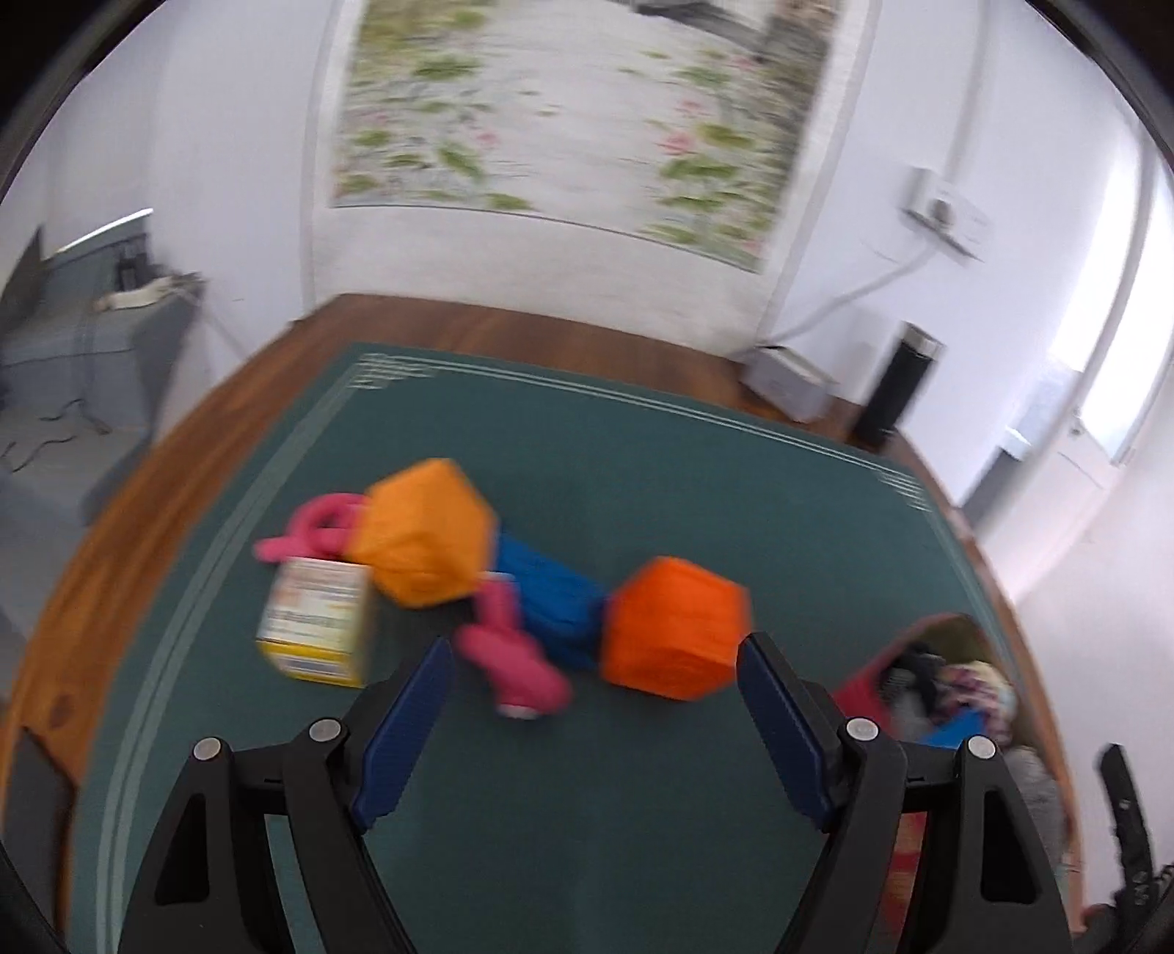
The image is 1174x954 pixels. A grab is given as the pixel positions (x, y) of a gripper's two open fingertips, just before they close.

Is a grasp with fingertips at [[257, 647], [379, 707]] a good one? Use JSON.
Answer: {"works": true}

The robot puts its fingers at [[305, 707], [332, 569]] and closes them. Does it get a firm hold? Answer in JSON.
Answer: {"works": true}

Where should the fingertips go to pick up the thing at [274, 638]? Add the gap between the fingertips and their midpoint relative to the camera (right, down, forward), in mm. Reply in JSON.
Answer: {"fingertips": [[260, 671], [390, 658]], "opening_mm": 73, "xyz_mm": [-135, 75, 187]}

